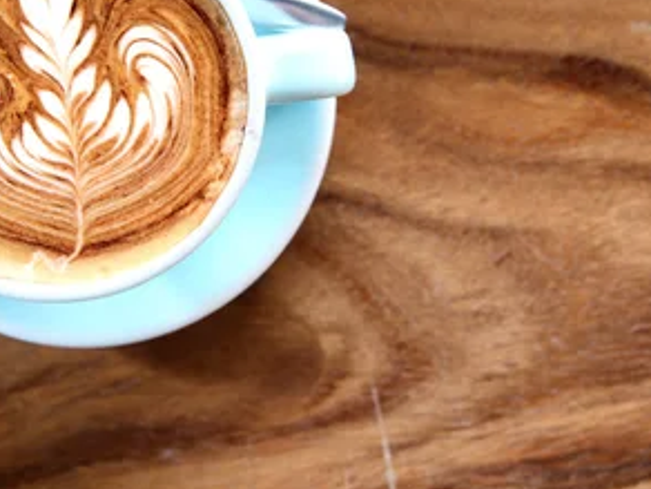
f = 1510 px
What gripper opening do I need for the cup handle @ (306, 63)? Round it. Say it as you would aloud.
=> Two centimetres
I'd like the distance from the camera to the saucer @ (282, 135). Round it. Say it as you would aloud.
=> Forty-five centimetres
